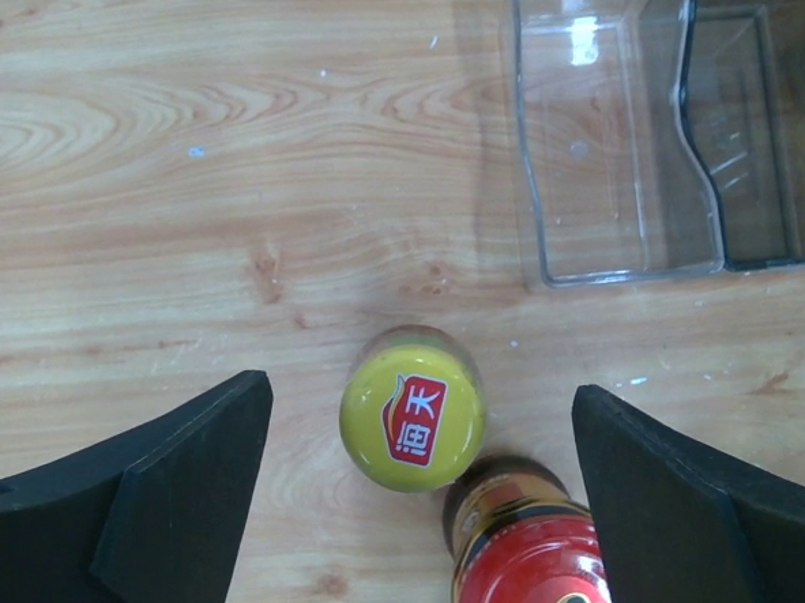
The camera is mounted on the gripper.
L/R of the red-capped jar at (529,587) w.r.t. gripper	right
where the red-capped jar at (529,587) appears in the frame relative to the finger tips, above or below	below
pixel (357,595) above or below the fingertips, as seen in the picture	below
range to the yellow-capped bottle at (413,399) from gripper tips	21 mm
